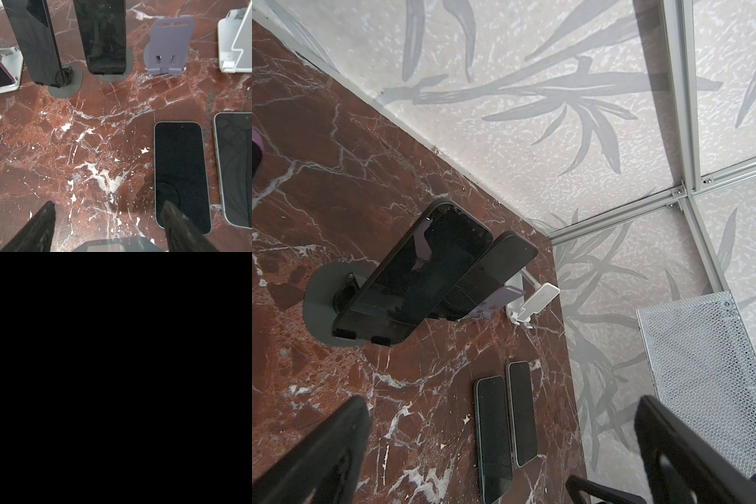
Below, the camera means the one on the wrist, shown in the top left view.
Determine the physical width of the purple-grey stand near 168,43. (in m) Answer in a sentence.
It measures about 0.062 m.
